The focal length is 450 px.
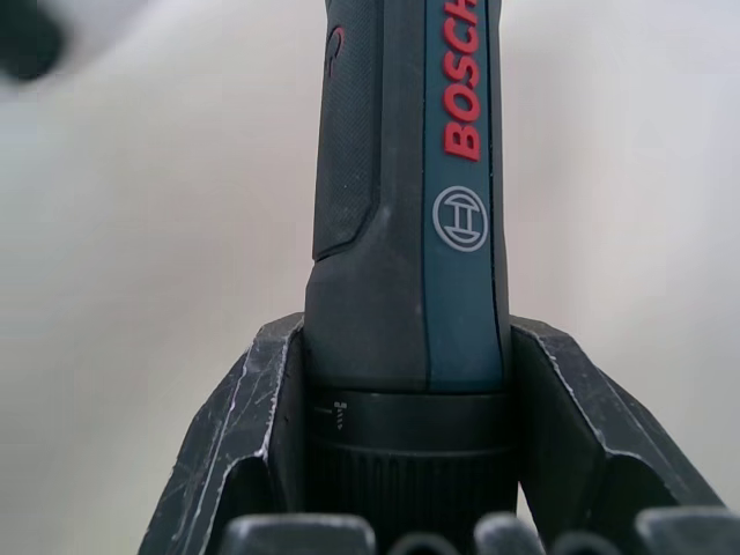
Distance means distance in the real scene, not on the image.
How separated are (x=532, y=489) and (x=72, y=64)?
10.82 inches

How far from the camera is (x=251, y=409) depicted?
62 millimetres

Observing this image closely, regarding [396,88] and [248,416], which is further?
[396,88]

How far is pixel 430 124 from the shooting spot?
8.0 cm

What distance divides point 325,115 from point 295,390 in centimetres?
5.4

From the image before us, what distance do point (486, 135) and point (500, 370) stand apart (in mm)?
42

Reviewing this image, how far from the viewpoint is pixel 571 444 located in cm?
6.3

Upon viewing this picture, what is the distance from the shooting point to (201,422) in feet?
0.209

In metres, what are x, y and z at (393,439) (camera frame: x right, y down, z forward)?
(0.003, 0.025, 0.070)

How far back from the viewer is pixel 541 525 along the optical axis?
0.070 m

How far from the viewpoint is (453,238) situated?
7.7cm

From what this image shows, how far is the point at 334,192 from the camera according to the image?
0.277 feet

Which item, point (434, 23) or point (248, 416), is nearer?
point (248, 416)

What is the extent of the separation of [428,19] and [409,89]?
1.5cm

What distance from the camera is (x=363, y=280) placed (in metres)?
0.076

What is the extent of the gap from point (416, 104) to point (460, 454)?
0.194 feet

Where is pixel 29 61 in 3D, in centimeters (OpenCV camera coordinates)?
(-17.6, -10.9, 23.2)

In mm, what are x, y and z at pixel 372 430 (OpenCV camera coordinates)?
(0, 24, 71)

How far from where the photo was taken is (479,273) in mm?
77

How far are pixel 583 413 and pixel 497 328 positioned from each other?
0.066 ft

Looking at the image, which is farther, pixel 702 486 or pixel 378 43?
pixel 378 43
